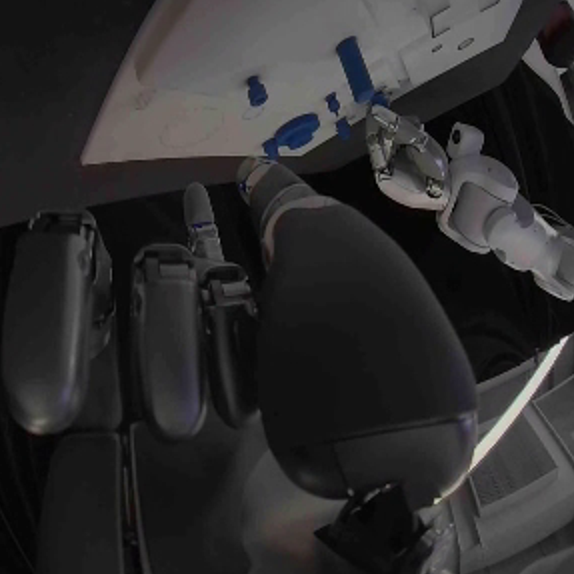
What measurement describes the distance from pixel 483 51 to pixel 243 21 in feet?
1.231

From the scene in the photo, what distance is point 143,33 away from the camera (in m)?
0.097

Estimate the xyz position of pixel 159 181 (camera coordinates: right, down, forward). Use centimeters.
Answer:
(-16.1, -10.4, 30.0)

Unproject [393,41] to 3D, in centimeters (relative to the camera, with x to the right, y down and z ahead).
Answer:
(10.4, -17.8, 19.4)

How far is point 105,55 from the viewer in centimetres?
10.0

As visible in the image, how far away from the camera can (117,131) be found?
0.524 feet

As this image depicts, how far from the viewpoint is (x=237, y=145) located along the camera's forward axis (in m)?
0.301

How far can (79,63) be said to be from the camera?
9.4 centimetres

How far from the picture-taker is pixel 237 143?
0.960 feet

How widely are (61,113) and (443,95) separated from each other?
0.616m

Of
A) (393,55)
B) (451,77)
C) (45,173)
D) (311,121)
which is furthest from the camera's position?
(451,77)

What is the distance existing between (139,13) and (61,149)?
0.389 ft

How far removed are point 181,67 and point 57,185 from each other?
0.177m

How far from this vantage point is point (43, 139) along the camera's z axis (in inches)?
4.92

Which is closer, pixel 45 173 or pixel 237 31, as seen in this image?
pixel 237 31

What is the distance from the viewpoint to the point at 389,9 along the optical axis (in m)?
0.148

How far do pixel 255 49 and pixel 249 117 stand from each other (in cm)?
11.7

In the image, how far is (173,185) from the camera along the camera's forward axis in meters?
0.338

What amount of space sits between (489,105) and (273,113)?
1565 millimetres

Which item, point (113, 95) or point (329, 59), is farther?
point (329, 59)

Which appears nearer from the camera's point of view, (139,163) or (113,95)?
(113,95)

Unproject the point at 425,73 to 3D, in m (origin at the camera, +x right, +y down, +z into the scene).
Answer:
(0.189, -0.218, 0.281)

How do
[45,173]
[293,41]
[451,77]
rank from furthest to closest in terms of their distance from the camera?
[451,77] > [45,173] > [293,41]
